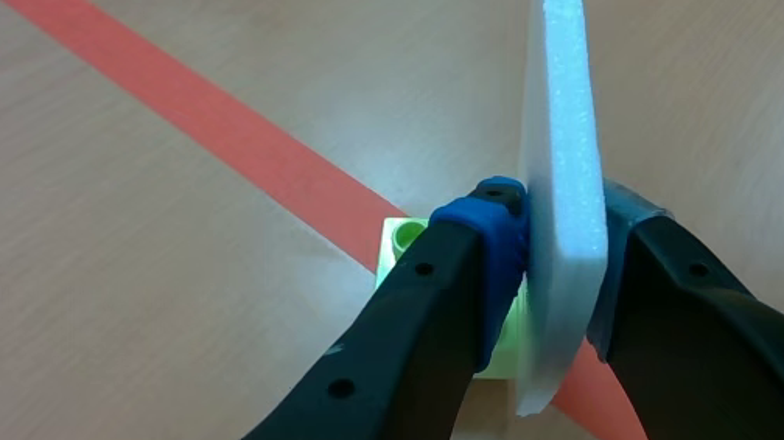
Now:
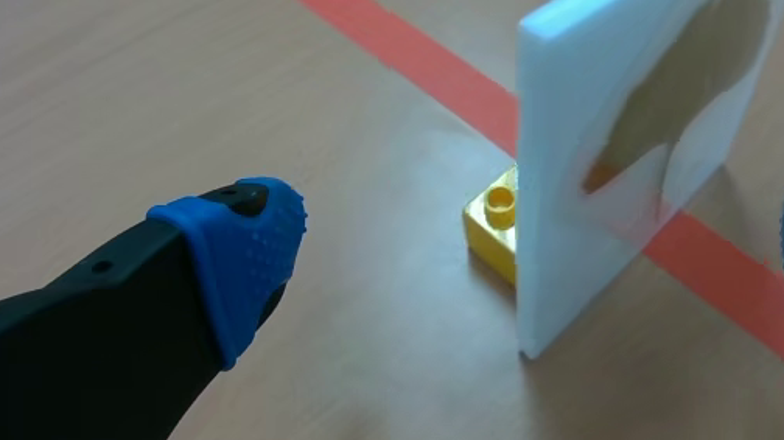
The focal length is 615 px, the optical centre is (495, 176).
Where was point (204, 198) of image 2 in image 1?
on the gripper
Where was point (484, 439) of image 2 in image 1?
out of view
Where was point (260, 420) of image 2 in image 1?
out of view
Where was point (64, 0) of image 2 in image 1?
out of view
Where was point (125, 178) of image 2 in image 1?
out of view
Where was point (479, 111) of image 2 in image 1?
[349, 227]
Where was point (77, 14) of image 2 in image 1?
out of view
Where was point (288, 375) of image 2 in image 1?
out of view
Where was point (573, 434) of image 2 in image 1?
out of view
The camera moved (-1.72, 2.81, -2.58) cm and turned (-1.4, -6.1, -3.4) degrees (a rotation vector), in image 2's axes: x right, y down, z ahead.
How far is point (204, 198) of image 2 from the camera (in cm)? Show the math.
In image 1: it moves with the camera, so can't triangulate
Depth by eye ~ 9.2 cm
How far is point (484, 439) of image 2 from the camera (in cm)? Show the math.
In image 1: out of view, so can't triangulate
Depth by eye ~ 14.0 cm
